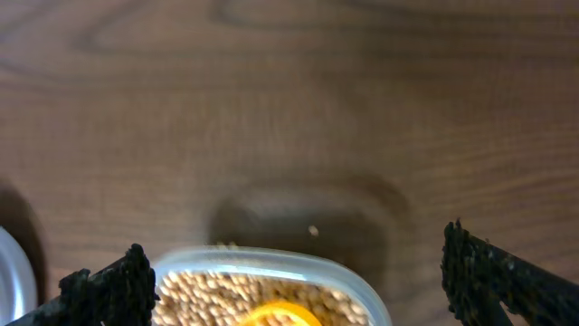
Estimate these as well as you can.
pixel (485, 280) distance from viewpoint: 0.075 m.
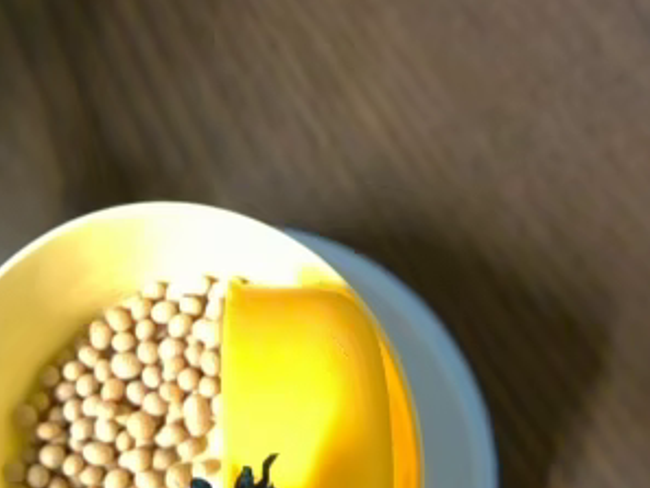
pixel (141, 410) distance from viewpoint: 0.186 m.
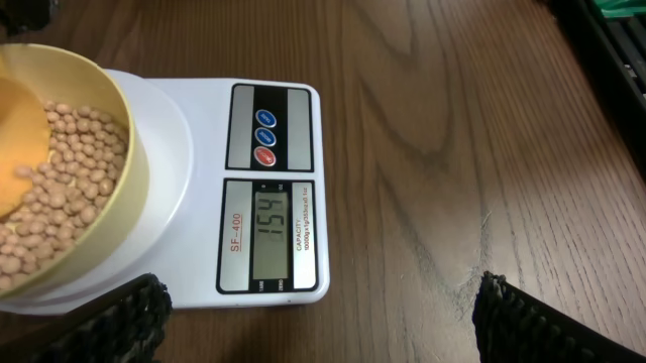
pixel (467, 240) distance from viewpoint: 0.216 m.
